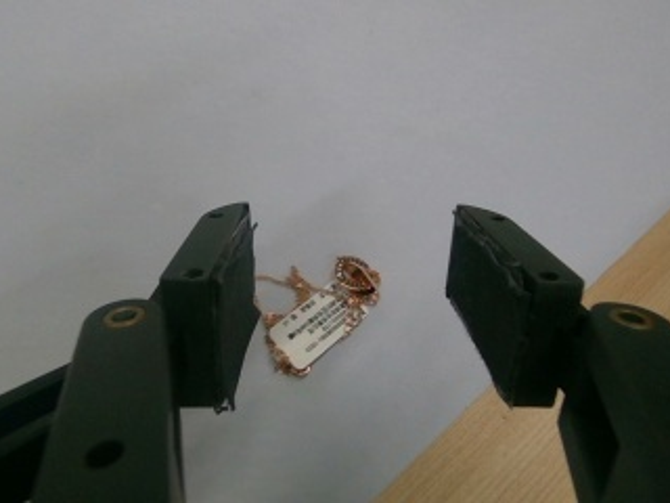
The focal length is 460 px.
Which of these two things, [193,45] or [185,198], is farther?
[193,45]

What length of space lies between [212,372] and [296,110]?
4.46 inches

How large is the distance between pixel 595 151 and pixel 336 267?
13.2 centimetres

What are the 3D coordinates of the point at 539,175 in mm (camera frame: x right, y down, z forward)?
(82, -31, 186)

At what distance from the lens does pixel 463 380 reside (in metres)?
0.146

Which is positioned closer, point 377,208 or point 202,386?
point 202,386

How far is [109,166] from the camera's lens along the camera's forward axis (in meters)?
0.141

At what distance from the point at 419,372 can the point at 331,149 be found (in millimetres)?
82

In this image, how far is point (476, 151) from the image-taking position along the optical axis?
0.594 ft

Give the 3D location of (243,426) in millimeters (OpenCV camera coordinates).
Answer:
(-25, 48, 125)

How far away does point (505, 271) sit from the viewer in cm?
8.6

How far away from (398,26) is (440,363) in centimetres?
14.1

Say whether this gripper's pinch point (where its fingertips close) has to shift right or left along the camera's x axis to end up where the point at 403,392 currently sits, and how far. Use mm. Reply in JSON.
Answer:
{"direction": "right", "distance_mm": 19}

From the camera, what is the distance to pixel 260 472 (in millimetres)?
122

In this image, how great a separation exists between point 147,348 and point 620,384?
0.221ft

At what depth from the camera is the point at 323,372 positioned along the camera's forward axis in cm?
13.6

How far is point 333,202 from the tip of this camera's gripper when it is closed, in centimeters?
5.1

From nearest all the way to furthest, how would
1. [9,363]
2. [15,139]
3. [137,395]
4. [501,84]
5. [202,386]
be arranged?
[137,395]
[202,386]
[9,363]
[15,139]
[501,84]

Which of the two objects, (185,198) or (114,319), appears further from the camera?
(185,198)

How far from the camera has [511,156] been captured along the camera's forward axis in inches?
7.30

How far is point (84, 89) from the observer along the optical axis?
0.486ft

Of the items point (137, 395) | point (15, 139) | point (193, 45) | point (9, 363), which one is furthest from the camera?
point (193, 45)

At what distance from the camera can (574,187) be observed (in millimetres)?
188

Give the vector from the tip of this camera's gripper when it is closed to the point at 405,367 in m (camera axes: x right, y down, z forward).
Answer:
(0.020, 0.041, 0.035)

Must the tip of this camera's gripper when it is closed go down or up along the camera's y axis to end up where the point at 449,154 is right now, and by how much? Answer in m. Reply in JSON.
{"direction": "up", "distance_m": 0.033}

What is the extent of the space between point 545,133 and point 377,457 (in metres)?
0.148

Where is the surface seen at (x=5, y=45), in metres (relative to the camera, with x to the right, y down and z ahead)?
(-0.109, -0.068, 0.146)
